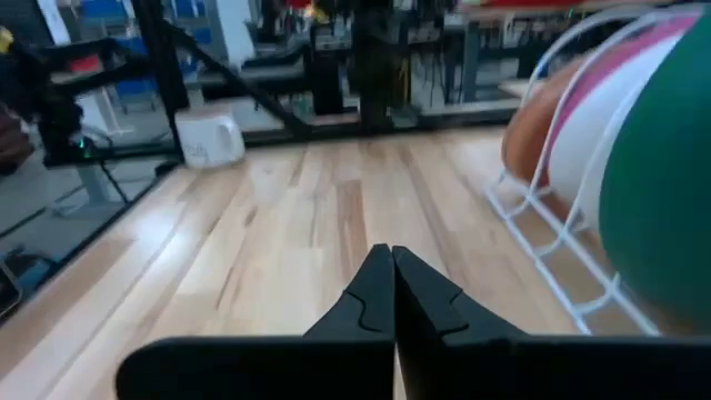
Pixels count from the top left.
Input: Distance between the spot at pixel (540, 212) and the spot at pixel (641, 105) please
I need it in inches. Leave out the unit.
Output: 8.4
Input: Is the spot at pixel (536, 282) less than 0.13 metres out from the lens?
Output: nope
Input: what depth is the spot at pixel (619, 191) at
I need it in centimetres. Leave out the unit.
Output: 19.1
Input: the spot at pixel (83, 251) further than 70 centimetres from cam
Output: nope
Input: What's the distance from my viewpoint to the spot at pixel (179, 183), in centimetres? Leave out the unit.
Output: 56.3
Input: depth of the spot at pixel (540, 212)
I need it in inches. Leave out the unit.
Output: 14.6
